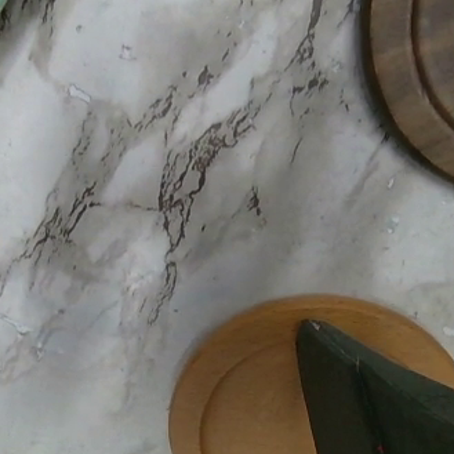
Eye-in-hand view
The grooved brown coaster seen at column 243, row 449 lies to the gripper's right.
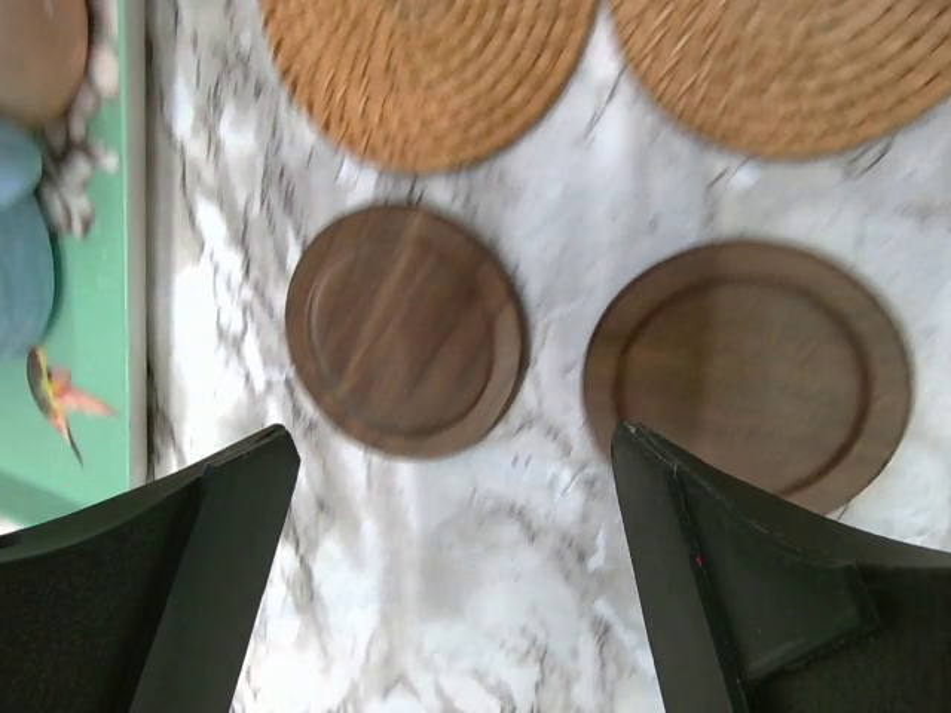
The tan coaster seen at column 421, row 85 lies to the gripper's left.
